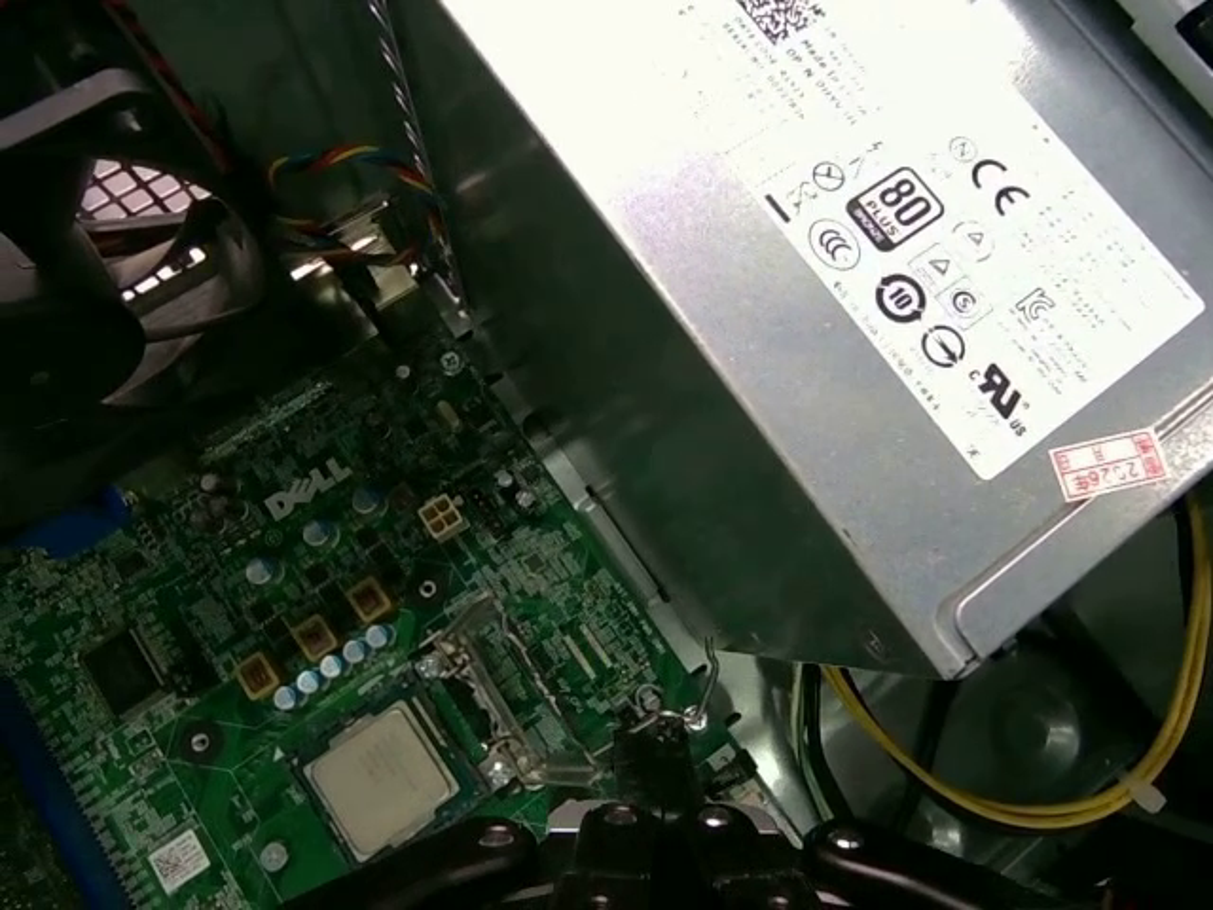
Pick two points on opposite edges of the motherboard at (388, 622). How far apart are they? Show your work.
True size ~ 16.0 cm
Edges: (77, 805), (577, 512)
Apparent size = sqrt((577 - 77)**2 + (805 - 512)**2) = 580 px
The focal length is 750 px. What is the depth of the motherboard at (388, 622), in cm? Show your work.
Distance from the camera = focal length * true size / apparent size = 750 * 16.0 / 580 = 20.7 cm
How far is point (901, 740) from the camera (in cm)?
23.3
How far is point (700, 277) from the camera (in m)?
0.097
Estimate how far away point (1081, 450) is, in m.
0.095
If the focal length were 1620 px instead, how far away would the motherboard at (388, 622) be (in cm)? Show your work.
Distance from the camera = focal length * true size / apparent size = 1620 * 16.0 / 580 = 44.7 cm
